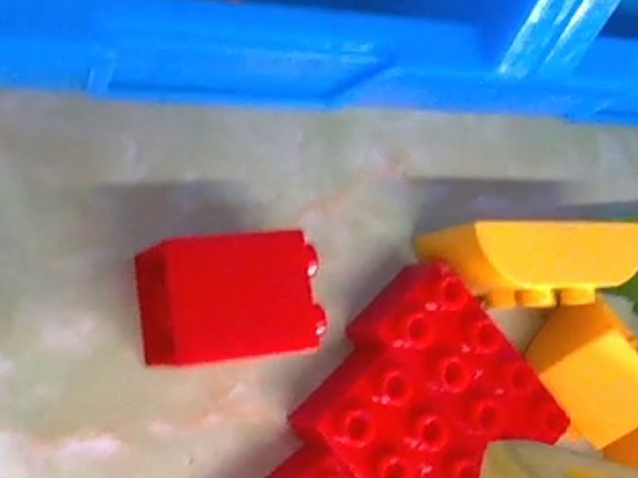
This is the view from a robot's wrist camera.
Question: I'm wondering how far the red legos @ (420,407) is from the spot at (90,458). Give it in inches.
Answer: My estimate is 3.6 inches.

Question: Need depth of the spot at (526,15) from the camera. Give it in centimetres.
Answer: 20.4 centimetres from the camera.

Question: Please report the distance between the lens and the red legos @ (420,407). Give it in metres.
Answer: The depth is 0.233 metres.

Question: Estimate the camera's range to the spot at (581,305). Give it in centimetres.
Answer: Maybe 26.7 centimetres.

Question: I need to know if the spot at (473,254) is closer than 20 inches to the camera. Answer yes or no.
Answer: yes

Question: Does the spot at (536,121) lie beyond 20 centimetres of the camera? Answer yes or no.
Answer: yes

